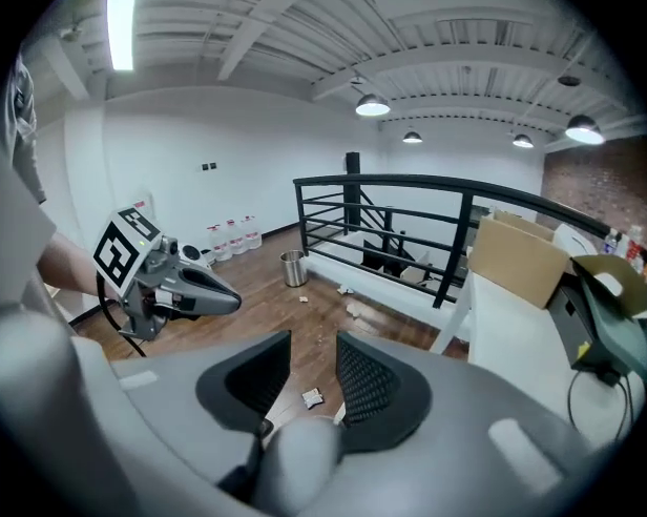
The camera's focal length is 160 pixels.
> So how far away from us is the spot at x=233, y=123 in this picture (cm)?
175.6 cm
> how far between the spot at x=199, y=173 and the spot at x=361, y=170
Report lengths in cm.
438.1 cm
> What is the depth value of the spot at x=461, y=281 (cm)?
85.3 cm
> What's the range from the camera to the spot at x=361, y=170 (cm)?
453.4 cm
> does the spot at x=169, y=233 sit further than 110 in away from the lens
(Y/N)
N
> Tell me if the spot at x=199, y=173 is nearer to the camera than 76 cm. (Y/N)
N
